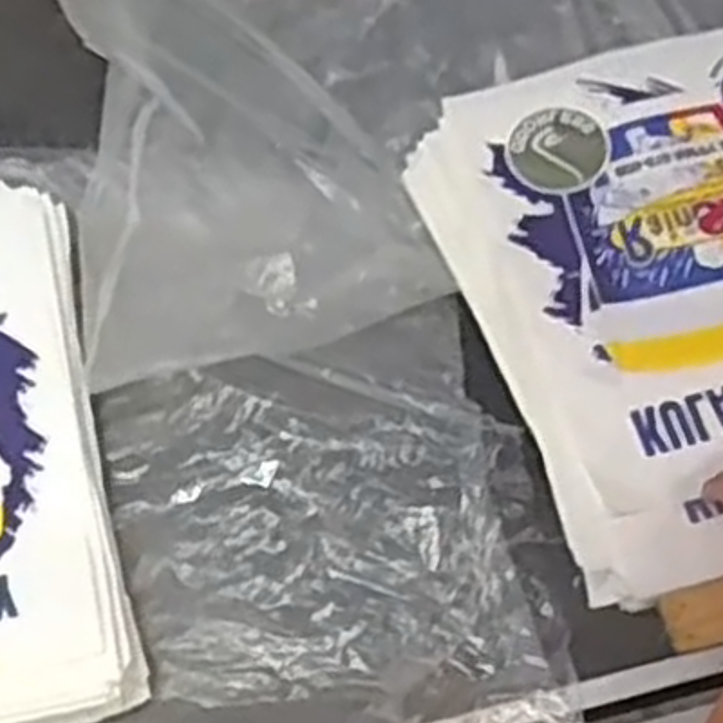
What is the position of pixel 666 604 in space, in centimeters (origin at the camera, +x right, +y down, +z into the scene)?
(18.6, 14.9, 72.8)

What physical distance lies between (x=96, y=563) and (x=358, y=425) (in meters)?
0.19

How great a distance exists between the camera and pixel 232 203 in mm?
902

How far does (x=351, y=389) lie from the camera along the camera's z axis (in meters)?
0.84

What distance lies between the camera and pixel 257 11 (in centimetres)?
101.8

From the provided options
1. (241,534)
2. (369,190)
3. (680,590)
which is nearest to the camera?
(680,590)

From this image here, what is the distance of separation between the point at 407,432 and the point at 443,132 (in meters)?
0.24

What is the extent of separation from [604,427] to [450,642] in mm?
171

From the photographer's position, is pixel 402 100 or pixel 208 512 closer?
pixel 208 512

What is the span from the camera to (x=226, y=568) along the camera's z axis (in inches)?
31.41

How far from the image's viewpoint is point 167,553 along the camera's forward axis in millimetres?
805

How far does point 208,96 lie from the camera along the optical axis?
956 millimetres

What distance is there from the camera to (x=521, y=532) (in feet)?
2.52

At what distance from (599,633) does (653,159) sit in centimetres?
34.6

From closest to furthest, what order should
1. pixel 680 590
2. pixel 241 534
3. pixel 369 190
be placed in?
pixel 680 590 → pixel 241 534 → pixel 369 190

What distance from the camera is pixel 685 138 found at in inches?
34.97

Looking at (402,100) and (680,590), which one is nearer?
(680,590)

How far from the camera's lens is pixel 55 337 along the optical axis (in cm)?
87.1

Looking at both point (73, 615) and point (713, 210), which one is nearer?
point (73, 615)

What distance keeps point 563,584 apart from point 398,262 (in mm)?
253

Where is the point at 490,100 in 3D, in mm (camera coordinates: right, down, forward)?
(97, -191, 927)

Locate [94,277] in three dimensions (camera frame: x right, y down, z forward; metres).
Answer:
(-0.183, -0.056, 0.893)

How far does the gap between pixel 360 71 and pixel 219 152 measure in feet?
0.43
